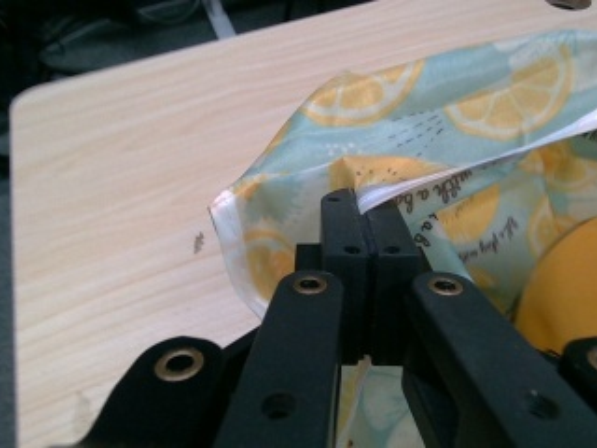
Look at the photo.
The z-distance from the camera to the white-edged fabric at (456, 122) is 10.2 cm.
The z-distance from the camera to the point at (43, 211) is 28.9 cm.
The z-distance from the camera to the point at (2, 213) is 105.5 cm.
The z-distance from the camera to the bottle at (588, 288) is 8.3 cm.
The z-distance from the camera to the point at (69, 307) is 24.7 cm.
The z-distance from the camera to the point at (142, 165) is 30.8 cm.
